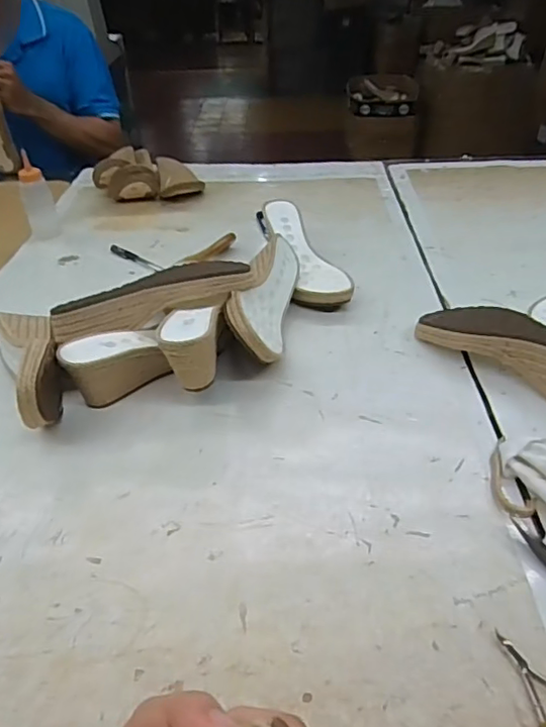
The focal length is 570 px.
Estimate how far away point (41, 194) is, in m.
0.953
